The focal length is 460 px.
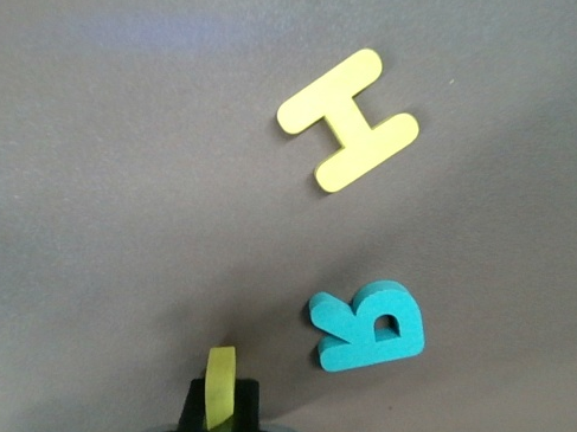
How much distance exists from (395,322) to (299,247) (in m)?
0.040

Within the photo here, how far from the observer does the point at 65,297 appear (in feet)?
0.478

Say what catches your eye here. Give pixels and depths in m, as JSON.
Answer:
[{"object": "small yellow letter", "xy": [220, 382], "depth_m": 0.135}]

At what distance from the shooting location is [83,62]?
5.10 inches

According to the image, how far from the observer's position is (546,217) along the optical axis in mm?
152

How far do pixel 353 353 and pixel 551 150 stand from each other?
8.7cm

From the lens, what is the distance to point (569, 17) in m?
0.137

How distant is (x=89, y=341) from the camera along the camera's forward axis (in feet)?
0.492

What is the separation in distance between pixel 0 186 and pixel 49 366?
6.4 cm

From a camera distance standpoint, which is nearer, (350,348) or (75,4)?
(75,4)

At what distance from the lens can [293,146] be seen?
14.0cm

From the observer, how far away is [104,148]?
13.6cm

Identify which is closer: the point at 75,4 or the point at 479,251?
the point at 75,4

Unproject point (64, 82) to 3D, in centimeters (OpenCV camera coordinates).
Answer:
(-6.5, -3.9, 13.0)

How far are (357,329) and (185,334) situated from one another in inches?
2.25

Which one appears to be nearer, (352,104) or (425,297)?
(352,104)

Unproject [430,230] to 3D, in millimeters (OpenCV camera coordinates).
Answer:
(45, 5, 150)

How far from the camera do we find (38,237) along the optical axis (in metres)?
0.140
